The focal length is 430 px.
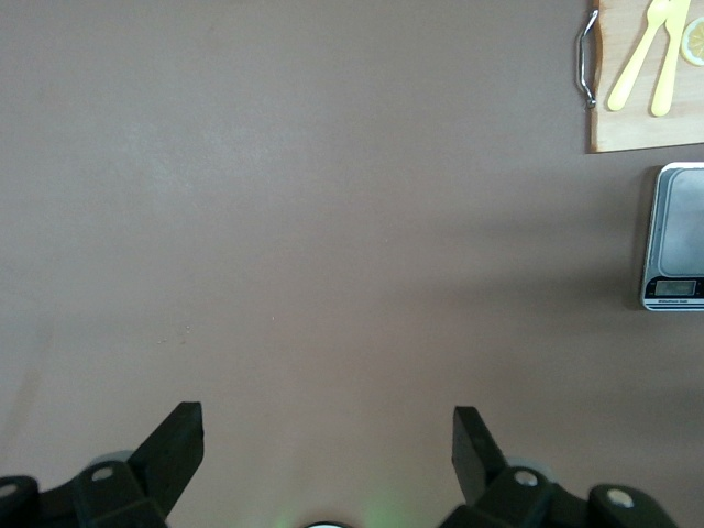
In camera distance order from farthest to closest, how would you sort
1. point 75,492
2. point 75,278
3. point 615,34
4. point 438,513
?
point 438,513, point 75,278, point 615,34, point 75,492

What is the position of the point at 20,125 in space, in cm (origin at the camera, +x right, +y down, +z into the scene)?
(-45.3, -19.3, 57.2)

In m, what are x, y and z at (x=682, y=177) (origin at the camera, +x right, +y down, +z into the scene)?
(0.421, -0.117, 0.543)

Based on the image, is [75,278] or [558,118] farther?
[75,278]

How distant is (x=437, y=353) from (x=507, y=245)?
0.187 m

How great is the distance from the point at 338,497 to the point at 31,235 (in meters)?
0.608

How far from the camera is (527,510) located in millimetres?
97

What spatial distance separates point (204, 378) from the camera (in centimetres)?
64.6

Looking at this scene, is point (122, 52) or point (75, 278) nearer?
point (122, 52)

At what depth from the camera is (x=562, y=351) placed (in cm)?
63.3

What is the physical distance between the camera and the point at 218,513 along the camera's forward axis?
0.693 meters

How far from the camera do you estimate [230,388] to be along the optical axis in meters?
0.649

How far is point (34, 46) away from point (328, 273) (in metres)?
0.485

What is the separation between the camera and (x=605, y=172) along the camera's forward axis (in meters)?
0.580

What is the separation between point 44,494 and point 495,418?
2.126 feet

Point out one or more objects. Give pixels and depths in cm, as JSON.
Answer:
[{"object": "scale", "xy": [675, 235], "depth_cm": 55.9}]

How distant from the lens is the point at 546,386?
644 mm

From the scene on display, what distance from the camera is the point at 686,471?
67.1cm
